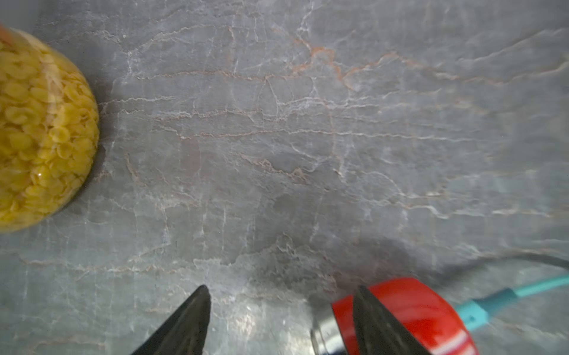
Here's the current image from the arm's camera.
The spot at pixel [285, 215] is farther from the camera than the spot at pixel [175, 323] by 6 centimeters.
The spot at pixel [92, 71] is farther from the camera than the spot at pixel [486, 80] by 4 centimeters.
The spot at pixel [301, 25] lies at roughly 15 centimeters from the camera.
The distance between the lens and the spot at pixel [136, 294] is 14 centimeters.
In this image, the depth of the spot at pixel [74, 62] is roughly 17 centimeters.
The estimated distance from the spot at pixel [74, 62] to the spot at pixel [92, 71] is 2 centimeters.
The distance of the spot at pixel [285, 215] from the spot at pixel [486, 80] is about 15 centimeters.
